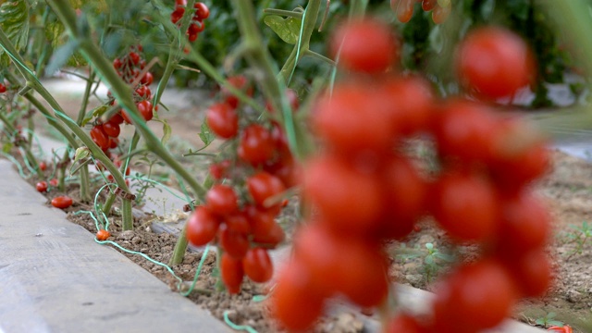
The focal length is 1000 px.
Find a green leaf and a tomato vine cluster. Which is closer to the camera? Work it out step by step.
Green leaf: pixel (284, 27), depth ≈ 133.3 cm
Tomato vine cluster: pixel (245, 192), depth ≈ 95.2 cm
Depths: 95.2 < 133.3
Closer: tomato vine cluster
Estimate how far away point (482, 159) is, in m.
0.791
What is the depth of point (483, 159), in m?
0.791
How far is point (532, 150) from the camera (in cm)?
79.1
